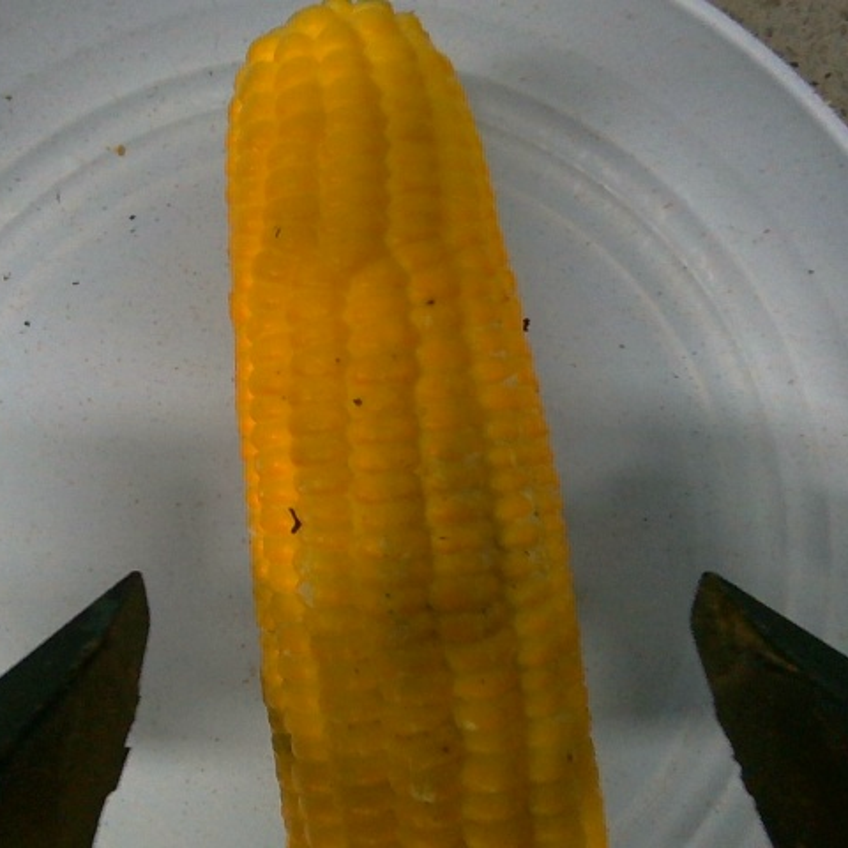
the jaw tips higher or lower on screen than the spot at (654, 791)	Higher.
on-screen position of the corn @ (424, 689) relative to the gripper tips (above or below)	Below.
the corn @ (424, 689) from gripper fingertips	0.016 m.
